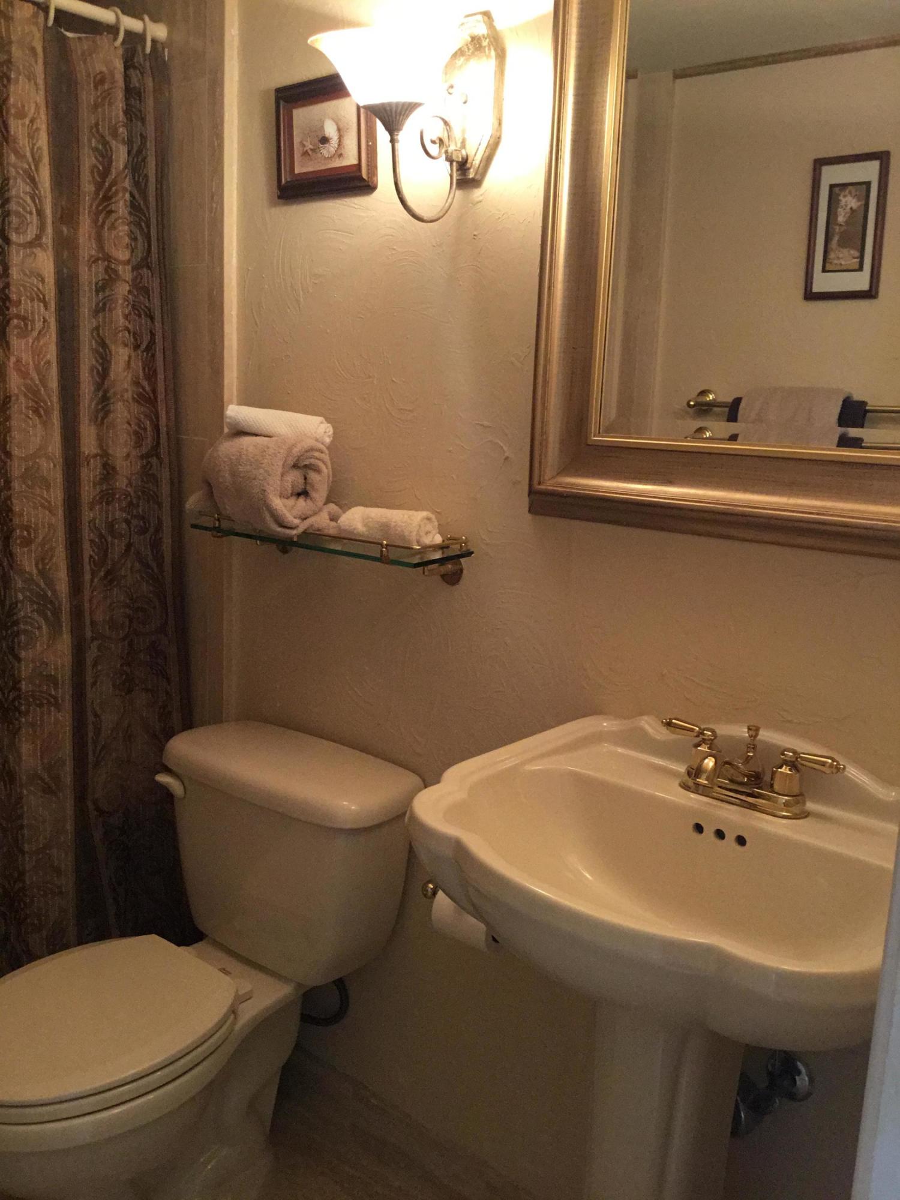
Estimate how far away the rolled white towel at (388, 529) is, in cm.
169.5
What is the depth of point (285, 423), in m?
1.807
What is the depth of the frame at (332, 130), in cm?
174.2
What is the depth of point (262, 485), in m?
1.799
